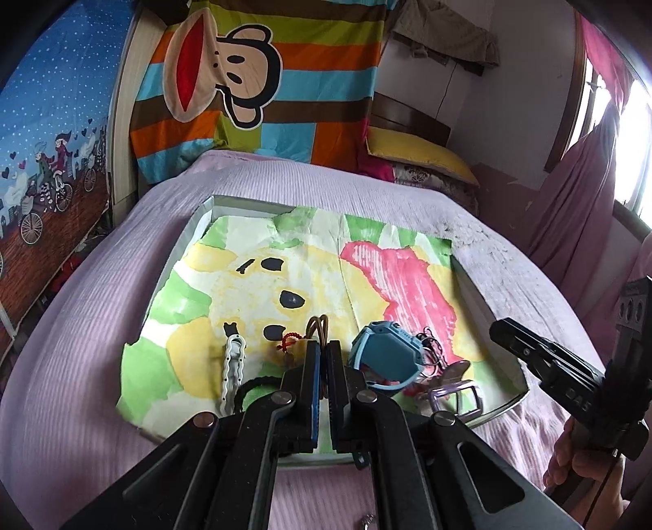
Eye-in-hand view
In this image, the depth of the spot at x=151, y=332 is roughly 0.13 metres.
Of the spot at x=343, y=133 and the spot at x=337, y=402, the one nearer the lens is the spot at x=337, y=402.
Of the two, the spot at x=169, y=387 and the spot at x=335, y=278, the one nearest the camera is the spot at x=169, y=387.
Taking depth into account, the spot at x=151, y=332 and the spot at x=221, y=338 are 0.06 metres apart.
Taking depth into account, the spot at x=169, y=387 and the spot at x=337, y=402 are 0.11 metres apart.
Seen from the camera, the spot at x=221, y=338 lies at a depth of 0.17 metres.
